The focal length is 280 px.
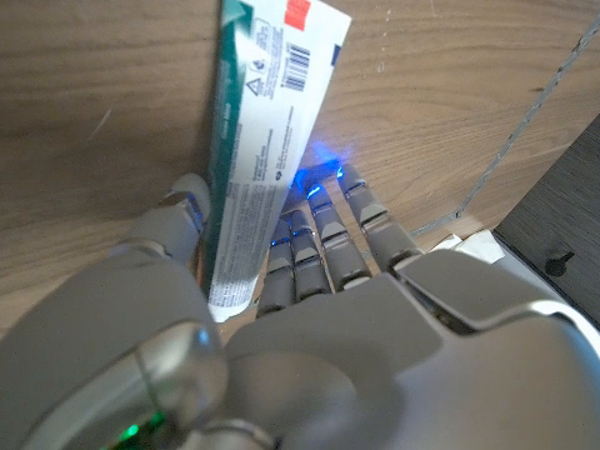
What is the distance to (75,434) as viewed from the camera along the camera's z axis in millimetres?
43

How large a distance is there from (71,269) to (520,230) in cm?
189.8

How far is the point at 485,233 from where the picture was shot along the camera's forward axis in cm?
48.7

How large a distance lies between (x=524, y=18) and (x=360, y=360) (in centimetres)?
23.7

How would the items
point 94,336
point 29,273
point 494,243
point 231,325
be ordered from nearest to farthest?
point 94,336
point 29,273
point 231,325
point 494,243

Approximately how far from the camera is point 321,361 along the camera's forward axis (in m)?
0.063

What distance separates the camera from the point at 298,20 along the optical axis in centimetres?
11.4

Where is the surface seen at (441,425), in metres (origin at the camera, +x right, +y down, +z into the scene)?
(0.026, 0.034, 0.050)

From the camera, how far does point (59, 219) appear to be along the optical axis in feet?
0.402

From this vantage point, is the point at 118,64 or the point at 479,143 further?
the point at 479,143

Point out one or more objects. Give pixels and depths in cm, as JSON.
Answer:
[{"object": "toothpaste tube", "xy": [260, 139], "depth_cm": 12.6}]

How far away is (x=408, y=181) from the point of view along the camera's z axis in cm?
24.9

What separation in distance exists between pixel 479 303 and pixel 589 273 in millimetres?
1801

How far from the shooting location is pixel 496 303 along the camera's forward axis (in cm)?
6.4

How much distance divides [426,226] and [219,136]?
0.298 meters

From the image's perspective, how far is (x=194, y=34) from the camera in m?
0.104

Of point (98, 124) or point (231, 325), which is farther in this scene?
point (231, 325)

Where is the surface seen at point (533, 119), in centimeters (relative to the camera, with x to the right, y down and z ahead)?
(24.3, -10.1, 29.2)
